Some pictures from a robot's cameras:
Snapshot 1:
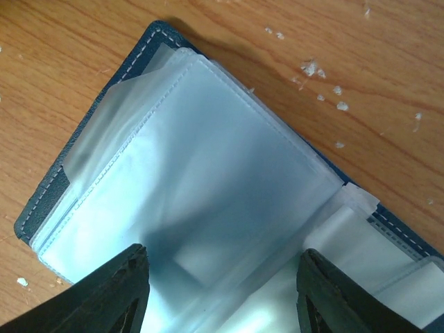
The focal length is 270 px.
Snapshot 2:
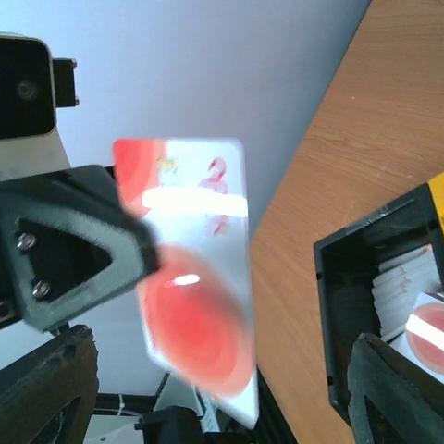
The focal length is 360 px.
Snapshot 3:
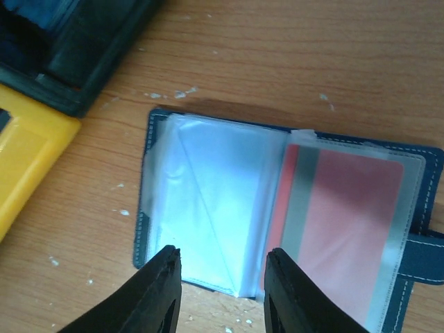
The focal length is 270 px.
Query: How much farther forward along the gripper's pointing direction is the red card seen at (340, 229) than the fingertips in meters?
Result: 0.03 m
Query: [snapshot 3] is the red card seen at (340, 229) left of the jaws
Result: No
